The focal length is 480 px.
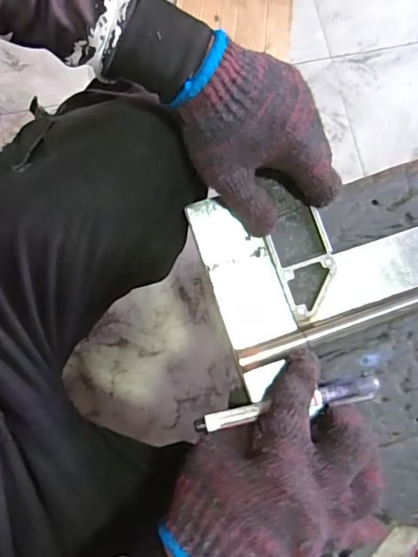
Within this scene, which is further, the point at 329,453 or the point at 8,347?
the point at 8,347

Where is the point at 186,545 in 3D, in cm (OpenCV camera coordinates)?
(-1.4, 15.8, 30.4)

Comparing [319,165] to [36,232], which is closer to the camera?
[319,165]

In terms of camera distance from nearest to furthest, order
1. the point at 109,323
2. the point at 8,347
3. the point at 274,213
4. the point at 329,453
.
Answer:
1. the point at 329,453
2. the point at 274,213
3. the point at 8,347
4. the point at 109,323

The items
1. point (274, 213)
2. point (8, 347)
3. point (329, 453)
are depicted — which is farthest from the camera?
point (8, 347)

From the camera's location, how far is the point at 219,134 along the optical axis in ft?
1.06

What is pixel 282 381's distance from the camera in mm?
345

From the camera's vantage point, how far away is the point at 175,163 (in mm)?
368

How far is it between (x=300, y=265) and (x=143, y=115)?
17.2 centimetres

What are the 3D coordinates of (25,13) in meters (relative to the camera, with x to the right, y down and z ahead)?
(-0.112, -0.162, 0.275)

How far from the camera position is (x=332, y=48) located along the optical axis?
2.721ft

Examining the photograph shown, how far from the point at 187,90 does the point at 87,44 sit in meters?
0.07

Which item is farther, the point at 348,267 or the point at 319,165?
the point at 348,267

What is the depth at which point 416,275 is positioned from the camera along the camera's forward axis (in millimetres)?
375

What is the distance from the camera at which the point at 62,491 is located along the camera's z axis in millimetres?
407

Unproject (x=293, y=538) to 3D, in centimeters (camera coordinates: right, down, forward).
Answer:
(5.1, 15.7, 31.3)

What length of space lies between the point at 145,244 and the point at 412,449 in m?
0.26

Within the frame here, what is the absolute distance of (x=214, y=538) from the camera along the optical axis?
0.30 m

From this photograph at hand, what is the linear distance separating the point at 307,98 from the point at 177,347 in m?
0.50

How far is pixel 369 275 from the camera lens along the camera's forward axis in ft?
1.23

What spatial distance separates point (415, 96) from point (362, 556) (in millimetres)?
737

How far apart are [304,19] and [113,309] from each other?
0.62m

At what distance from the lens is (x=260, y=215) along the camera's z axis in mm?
353
